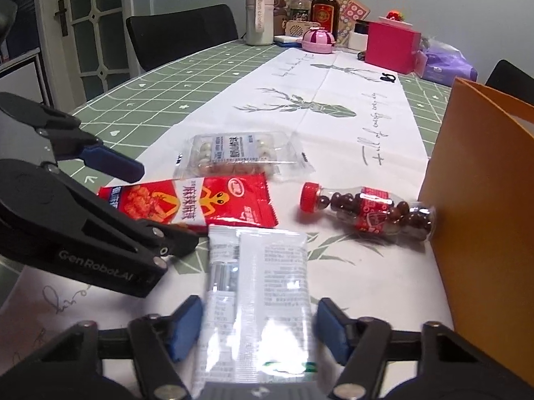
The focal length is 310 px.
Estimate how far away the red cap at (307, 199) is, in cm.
21.7
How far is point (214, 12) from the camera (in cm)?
77.6
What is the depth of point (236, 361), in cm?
12.3
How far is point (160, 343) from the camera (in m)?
0.08
